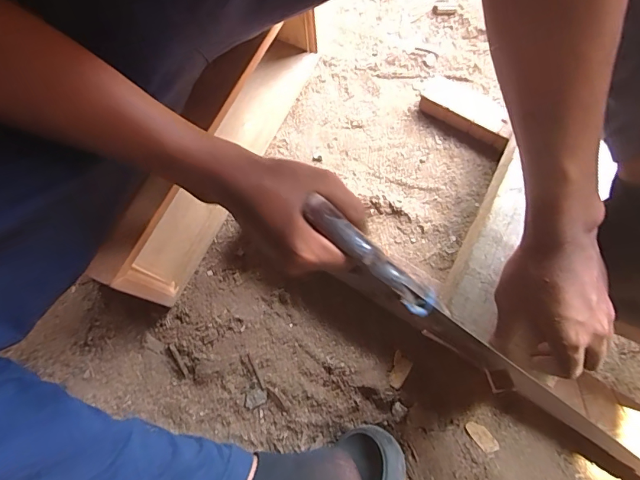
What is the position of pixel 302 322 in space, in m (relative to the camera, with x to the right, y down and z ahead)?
(-0.020, 0.096, 0.490)

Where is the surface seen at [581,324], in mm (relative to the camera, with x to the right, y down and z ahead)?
(189, 61, 304)

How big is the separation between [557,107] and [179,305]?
43.2 cm

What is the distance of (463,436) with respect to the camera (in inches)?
17.78

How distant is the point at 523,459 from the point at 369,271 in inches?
11.97

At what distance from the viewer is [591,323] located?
1.005 ft

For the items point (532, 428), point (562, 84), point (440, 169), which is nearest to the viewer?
point (562, 84)

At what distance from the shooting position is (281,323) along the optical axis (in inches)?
19.38

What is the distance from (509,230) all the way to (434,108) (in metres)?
0.21

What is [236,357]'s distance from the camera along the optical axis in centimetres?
48.3

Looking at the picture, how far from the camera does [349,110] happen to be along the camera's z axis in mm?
581

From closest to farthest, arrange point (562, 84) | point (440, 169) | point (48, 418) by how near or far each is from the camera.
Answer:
1. point (562, 84)
2. point (48, 418)
3. point (440, 169)

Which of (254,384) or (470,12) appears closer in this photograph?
(254,384)

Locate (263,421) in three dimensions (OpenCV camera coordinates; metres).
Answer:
(-0.062, 0.198, 0.457)

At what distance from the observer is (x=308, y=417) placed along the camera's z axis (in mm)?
452

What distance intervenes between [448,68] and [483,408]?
45.2 centimetres

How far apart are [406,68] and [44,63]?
47.8 cm

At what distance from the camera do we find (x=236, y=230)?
1.746 feet

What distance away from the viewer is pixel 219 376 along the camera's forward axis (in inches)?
18.81

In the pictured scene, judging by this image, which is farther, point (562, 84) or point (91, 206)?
point (91, 206)

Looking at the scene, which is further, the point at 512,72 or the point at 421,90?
the point at 421,90

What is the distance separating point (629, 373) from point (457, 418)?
199 millimetres

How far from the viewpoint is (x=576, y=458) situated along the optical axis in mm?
439
